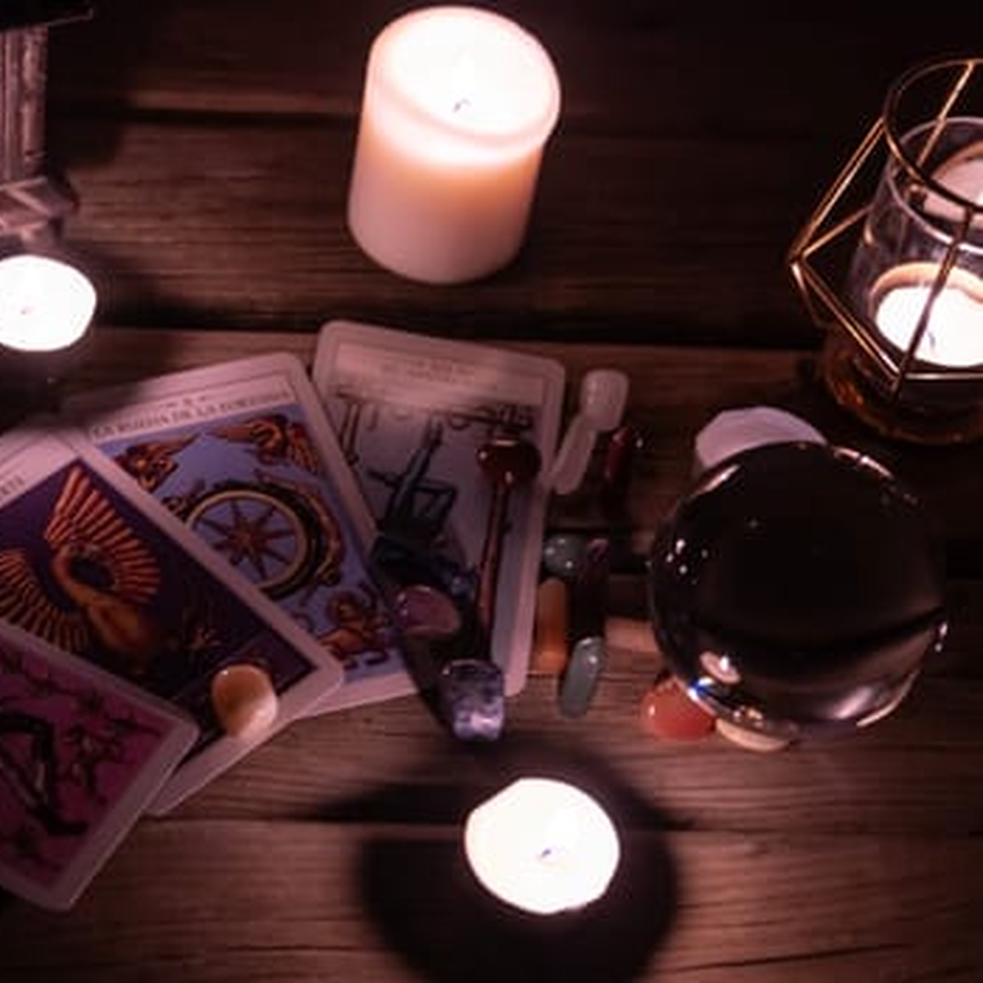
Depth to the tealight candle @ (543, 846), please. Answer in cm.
81.8 centimeters
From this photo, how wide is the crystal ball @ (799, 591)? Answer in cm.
6.7 centimeters
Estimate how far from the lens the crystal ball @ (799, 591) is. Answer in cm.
73.7 centimeters
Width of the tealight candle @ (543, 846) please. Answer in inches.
1.5 inches
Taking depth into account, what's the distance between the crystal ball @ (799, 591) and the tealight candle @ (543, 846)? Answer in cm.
11.6 centimeters
